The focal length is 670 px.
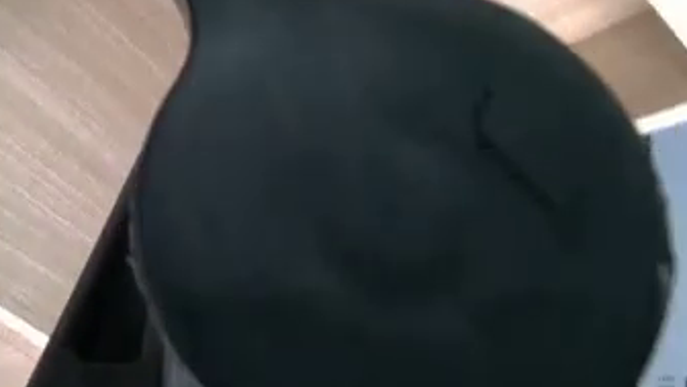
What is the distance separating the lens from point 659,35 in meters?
0.523

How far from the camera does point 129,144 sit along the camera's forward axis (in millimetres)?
447

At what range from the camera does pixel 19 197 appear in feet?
1.261

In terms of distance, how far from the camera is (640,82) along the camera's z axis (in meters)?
0.518

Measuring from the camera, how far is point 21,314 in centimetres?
36.7

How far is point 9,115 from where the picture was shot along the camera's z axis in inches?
15.49

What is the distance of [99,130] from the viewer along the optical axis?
434mm

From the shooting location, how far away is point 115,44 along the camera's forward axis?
0.460m
